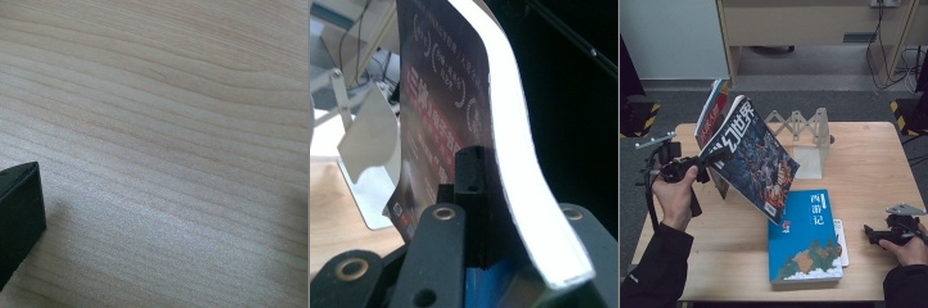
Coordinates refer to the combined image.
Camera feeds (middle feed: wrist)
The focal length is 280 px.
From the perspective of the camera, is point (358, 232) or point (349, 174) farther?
point (349, 174)

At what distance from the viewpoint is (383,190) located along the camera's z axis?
463mm

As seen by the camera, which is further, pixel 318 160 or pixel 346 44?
pixel 346 44

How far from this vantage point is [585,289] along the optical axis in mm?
55

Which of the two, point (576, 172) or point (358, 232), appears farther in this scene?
point (576, 172)

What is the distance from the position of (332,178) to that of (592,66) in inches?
45.96

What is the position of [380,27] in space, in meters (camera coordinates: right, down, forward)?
(-0.481, -0.722, 1.579)

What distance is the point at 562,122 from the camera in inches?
51.68

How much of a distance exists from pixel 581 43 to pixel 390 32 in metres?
1.073

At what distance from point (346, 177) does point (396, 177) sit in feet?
0.283

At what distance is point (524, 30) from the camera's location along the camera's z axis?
1.416m

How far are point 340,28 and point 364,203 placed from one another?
138.5cm

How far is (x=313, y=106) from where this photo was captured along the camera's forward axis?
263 millimetres

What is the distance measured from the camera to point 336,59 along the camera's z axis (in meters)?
1.823

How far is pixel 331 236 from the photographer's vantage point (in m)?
0.350

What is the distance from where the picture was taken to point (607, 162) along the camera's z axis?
119.2cm

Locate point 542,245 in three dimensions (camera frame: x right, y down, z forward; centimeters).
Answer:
(1.7, 1.9, 5.9)

